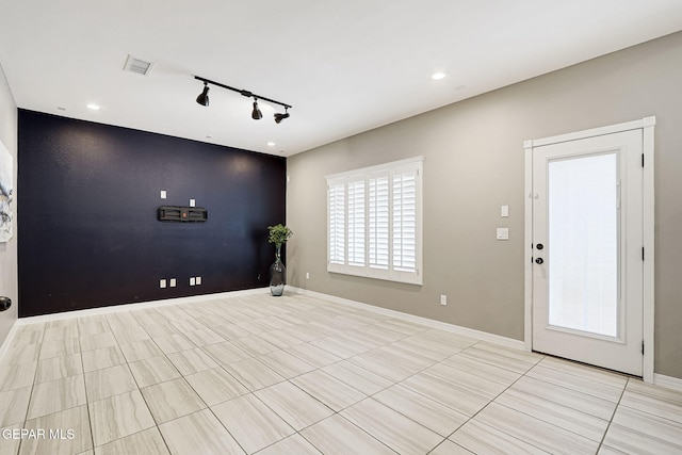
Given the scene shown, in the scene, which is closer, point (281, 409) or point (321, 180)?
point (281, 409)

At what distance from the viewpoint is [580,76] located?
300cm

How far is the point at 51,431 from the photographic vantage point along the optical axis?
195 centimetres

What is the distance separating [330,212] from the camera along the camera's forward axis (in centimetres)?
574

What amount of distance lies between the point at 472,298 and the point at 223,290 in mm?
4407

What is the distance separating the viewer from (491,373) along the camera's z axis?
9.16 ft

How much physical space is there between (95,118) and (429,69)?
4705 mm

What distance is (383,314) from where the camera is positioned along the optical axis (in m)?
4.74

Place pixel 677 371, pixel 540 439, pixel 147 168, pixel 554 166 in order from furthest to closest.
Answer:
pixel 147 168, pixel 554 166, pixel 677 371, pixel 540 439

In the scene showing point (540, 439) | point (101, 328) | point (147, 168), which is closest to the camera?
point (540, 439)

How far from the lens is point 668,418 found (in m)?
2.13

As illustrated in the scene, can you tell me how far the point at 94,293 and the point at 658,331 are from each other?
665 cm

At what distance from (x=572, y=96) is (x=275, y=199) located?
5243mm

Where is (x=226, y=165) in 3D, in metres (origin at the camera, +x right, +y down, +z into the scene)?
(-2.22, -1.20, 6.04)

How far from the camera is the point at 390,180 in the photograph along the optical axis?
4.67 m

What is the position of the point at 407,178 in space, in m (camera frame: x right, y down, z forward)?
(0.95, -0.70, 4.45)

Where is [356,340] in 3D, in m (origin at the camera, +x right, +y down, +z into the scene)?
(0.18, 1.32, 3.64)

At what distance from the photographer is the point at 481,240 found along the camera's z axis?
3.68 metres

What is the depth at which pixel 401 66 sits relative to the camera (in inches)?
121

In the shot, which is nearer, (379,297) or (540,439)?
(540,439)

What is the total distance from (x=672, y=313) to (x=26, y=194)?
7207 millimetres

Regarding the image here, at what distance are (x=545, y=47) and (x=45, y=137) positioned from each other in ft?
20.1
